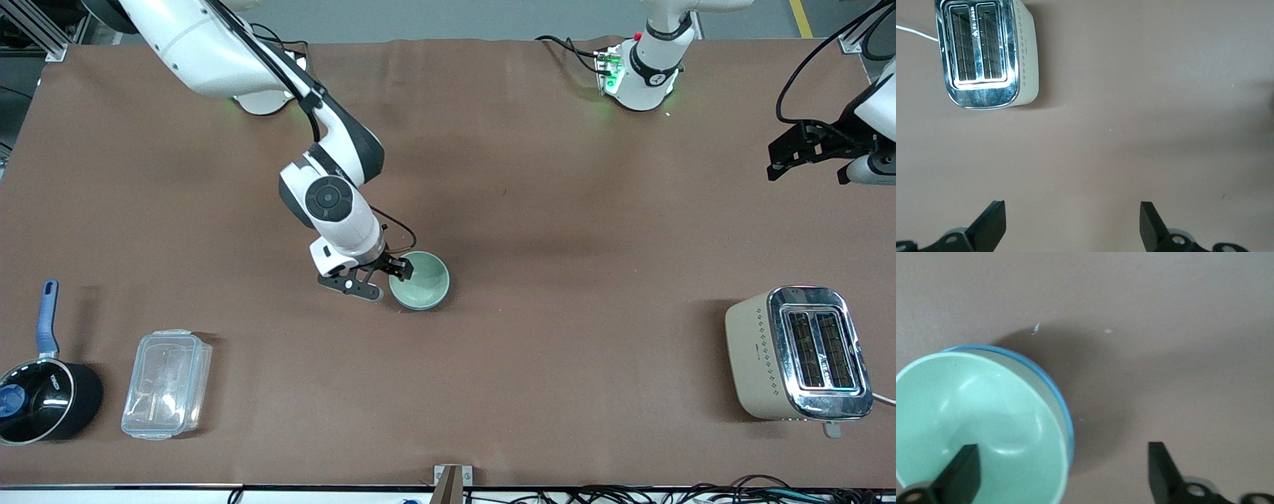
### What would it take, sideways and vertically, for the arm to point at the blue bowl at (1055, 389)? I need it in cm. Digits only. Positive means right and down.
(-0.9, -1.7)

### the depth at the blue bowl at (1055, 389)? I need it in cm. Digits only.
21.8

